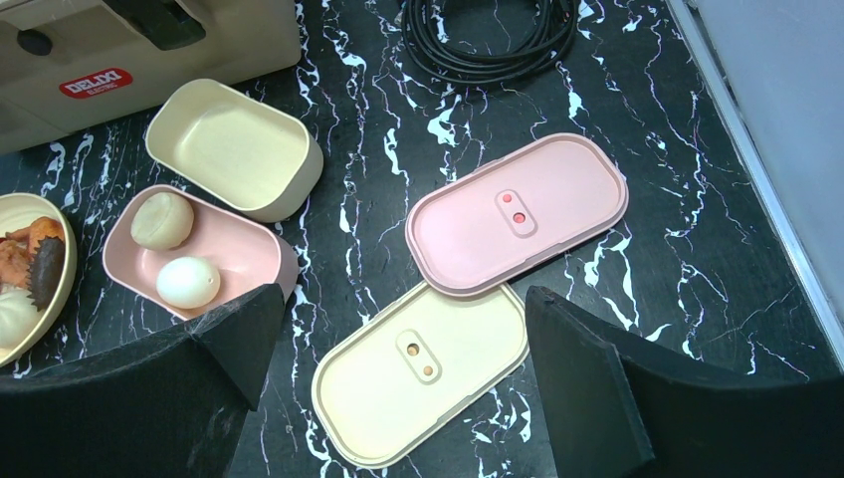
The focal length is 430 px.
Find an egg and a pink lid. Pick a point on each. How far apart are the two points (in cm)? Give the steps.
Egg: at (188, 276), depth ≈ 37.6 cm
Pink lid: at (540, 199), depth ≈ 37.0 cm
Gap across the image ≈ 31.4 cm
Depth gap = 37.6 - 37.0 = 0.6 cm
Straight-line distance = sqrt(gap across the image^2 + depth gap^2) = sqrt(31.4^2 + 0.6^2) = 31.4 cm
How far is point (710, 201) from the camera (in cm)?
34.8
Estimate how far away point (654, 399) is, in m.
0.067
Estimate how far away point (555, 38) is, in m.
0.406
